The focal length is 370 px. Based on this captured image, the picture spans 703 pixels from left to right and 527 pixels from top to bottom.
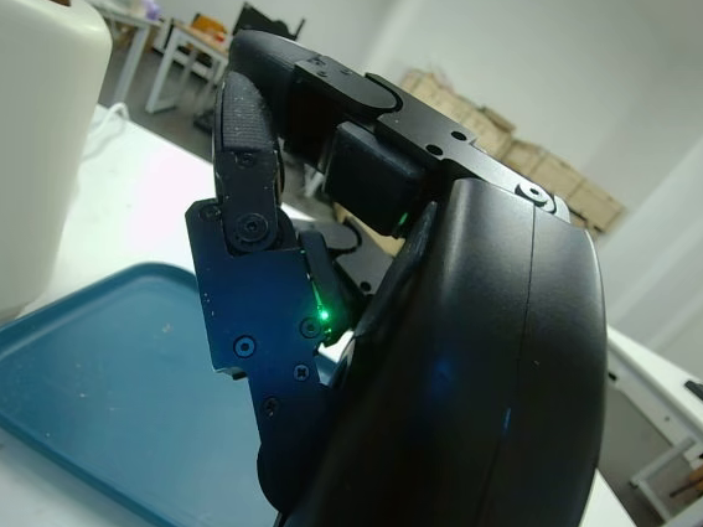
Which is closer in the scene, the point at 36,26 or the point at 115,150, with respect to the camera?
the point at 36,26

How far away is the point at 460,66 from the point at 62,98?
3493 millimetres

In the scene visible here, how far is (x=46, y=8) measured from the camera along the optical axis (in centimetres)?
14.1

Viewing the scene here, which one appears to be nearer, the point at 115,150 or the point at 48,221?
the point at 48,221

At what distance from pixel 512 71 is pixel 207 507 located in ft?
11.989

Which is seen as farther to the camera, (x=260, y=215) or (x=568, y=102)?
(x=568, y=102)

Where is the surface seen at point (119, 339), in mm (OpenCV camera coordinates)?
(-150, 49, 236)

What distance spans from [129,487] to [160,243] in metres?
0.228

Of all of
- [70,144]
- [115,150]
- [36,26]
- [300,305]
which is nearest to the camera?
[300,305]

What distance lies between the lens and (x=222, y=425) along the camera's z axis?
0.224 m

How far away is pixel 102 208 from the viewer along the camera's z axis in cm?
34.2

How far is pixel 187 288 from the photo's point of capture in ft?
1.010

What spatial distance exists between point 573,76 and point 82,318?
381.6 cm

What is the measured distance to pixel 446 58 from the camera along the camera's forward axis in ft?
10.178

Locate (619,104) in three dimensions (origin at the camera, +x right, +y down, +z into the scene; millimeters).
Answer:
(2235, -1326, 3162)

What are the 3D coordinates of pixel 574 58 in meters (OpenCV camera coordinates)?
(1.795, -1.647, 3.042)

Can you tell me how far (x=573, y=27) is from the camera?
2.959 meters

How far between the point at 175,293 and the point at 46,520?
0.172m

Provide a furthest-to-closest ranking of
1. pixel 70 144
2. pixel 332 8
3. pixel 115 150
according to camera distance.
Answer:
pixel 332 8, pixel 115 150, pixel 70 144

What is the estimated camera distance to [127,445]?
18.7 centimetres

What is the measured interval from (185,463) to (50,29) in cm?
21.1

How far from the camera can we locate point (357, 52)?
123.86 inches

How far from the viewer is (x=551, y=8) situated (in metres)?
2.918
